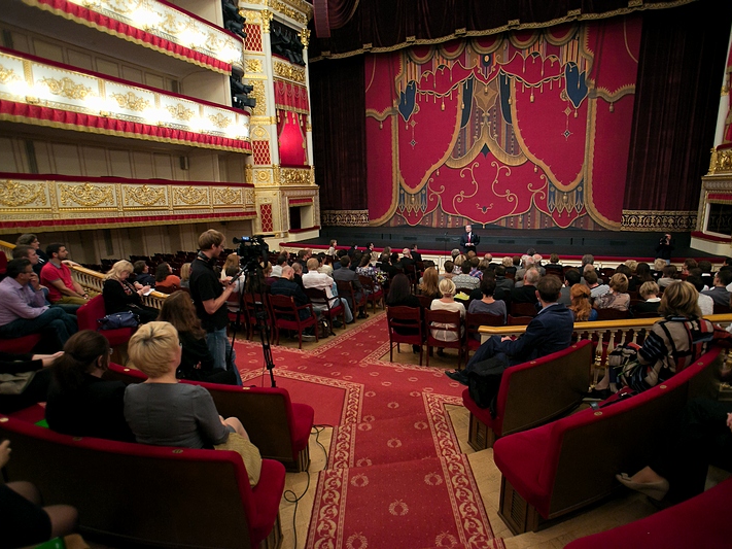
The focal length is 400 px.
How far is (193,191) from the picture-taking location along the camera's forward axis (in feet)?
34.6

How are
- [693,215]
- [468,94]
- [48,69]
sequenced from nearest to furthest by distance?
[48,69], [693,215], [468,94]

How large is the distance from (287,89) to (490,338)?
12406 mm

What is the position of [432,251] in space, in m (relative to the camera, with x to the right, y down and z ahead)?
(1.69, -0.57, 9.89)

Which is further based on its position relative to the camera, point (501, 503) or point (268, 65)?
point (268, 65)

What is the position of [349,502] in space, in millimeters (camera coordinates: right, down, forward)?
(-86, 1231, 2157)

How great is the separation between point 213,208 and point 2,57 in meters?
5.05

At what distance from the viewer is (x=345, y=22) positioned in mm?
11952

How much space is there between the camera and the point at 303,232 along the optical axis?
13987mm

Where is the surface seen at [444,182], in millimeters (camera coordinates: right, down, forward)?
(2767, -3219, 13885)

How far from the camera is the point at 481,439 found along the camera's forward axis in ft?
9.07

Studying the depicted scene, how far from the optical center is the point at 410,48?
44.3 ft

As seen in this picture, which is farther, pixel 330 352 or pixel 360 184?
pixel 360 184

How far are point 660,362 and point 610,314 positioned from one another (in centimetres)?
182

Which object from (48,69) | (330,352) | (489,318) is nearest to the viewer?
(489,318)

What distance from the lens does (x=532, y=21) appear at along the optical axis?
11.0 m

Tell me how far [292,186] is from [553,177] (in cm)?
838

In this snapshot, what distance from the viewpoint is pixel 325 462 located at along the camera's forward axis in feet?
8.82

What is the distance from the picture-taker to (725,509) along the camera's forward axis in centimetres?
141

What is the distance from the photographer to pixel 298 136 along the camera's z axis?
13.4 metres

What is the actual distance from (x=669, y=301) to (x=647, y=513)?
1088 millimetres

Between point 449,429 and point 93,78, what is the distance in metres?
9.43

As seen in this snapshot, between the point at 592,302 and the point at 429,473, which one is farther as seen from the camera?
the point at 592,302
